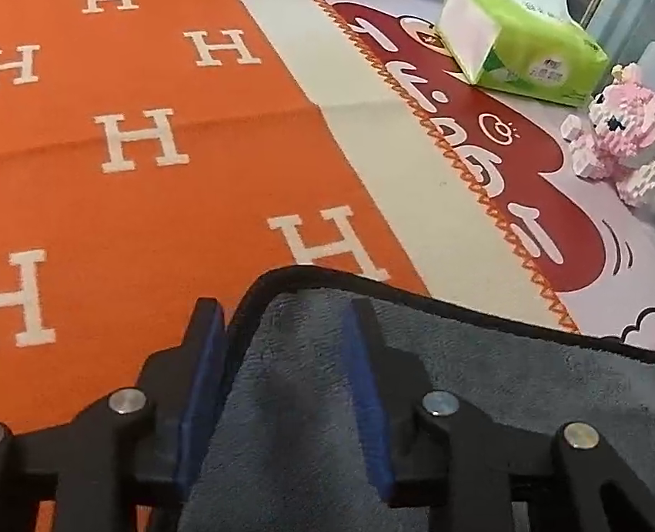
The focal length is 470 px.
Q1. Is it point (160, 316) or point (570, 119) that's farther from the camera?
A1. point (570, 119)

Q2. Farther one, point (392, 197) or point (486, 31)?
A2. point (486, 31)

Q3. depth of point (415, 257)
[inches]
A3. 9.2 inches

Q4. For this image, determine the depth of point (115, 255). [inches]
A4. 7.4 inches

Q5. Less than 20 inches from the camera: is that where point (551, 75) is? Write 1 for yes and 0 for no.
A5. 1

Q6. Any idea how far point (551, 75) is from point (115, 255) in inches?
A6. 14.1 inches

